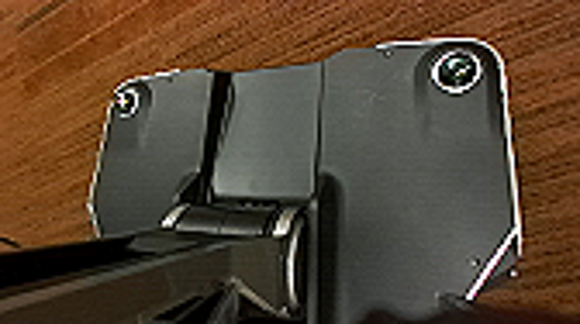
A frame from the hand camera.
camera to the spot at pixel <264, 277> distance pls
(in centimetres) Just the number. 28.8
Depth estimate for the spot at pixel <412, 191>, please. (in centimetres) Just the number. 38.4
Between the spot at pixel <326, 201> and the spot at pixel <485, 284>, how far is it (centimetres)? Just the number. 19.9
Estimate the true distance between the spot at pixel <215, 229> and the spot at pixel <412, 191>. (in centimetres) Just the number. 23.9
